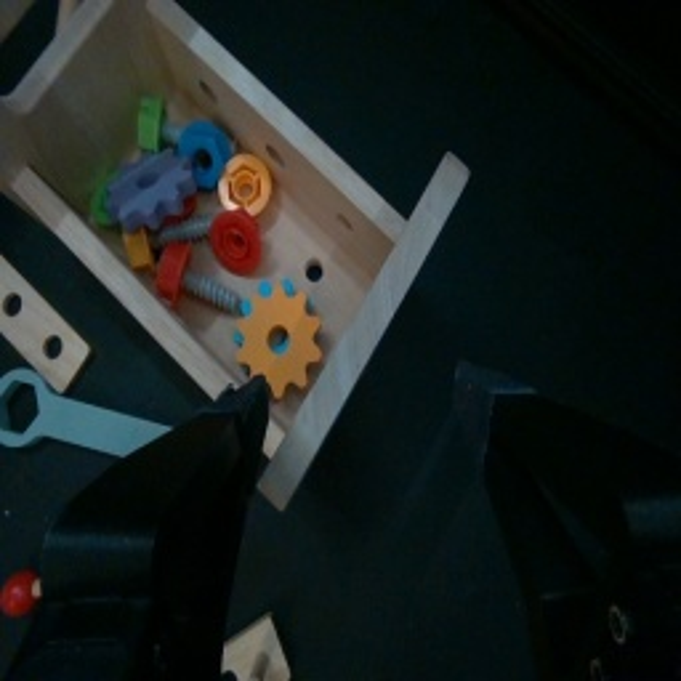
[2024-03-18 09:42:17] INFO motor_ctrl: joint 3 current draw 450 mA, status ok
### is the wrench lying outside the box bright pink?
no, it's light blue

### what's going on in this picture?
a black gripper is reaching near a wooden box holding colorful toy gears, nuts and bolts, with a few other toy tool pieces scattered on a dark surface.

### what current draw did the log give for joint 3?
the log gave a current draw of 450 mA for joint 3.

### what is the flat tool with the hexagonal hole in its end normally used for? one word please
tightening

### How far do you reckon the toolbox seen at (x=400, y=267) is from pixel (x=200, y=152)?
15.7 cm

